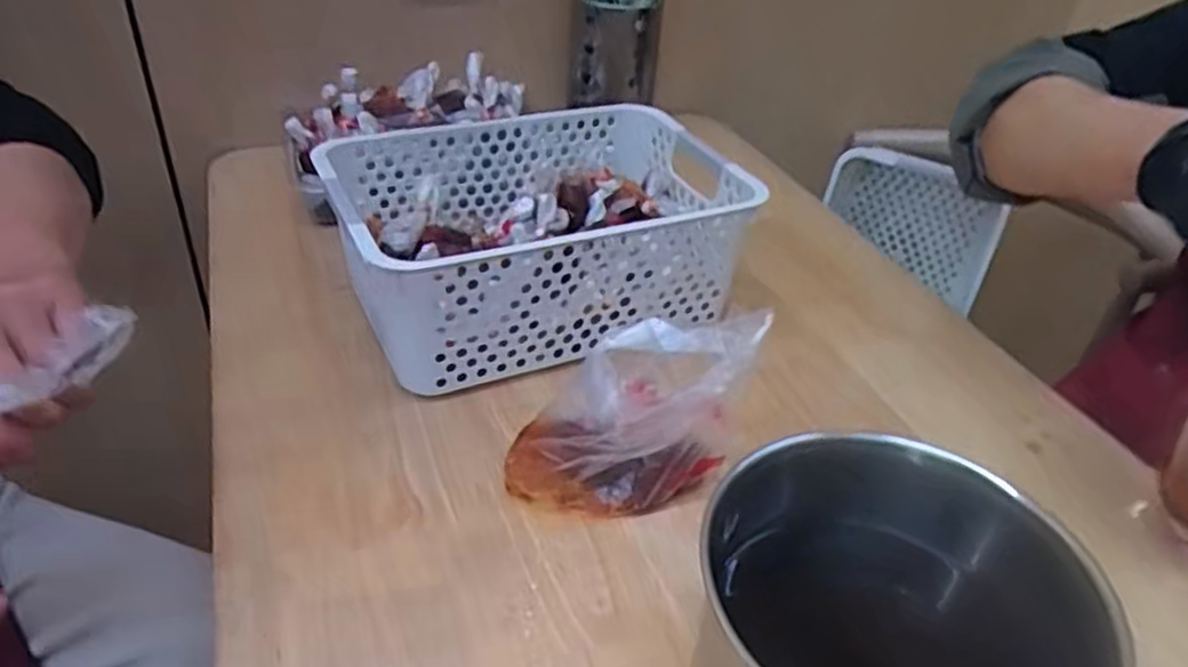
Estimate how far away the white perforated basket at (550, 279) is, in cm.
65.3
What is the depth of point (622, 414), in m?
0.47
